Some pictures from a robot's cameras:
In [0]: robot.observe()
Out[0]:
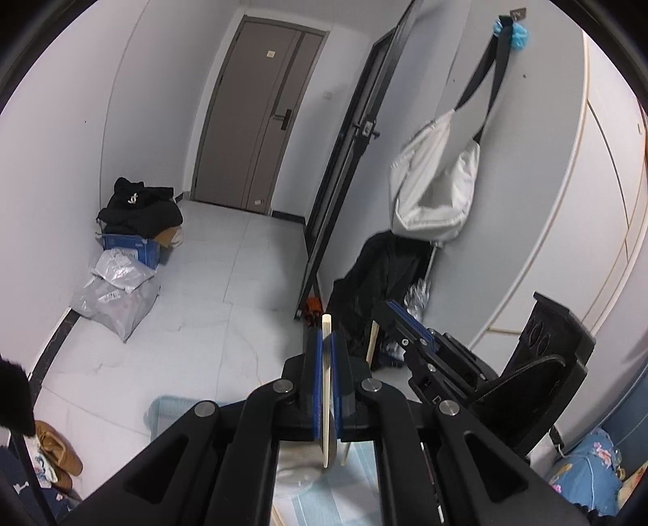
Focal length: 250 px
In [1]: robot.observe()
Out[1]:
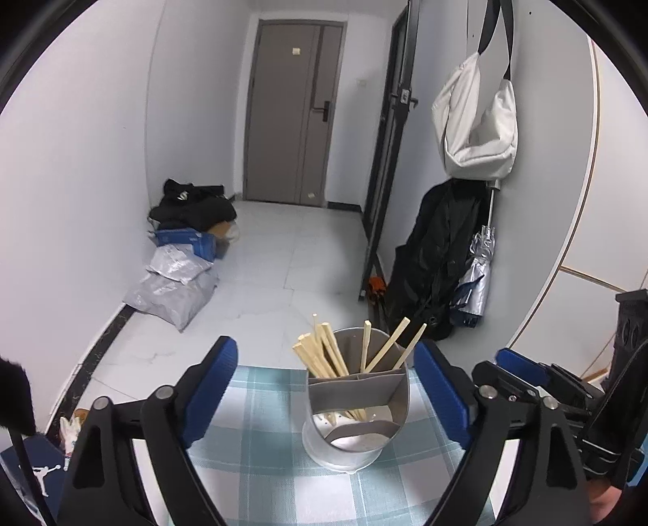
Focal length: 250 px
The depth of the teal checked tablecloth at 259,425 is 0.31 m.
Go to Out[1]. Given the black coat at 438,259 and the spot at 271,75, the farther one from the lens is the spot at 271,75.
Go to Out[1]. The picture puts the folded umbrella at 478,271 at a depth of 0.45 m.
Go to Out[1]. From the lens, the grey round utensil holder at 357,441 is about 0.22 m away.
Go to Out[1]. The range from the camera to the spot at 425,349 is 0.11 m.
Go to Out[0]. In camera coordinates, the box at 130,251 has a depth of 0.98 m.
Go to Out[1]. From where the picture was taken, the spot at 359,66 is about 1.71 m away.
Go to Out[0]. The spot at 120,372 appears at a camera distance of 0.68 m.
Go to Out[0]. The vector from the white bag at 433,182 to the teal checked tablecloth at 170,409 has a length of 0.73 m.
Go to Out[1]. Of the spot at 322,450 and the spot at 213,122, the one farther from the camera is the spot at 213,122.
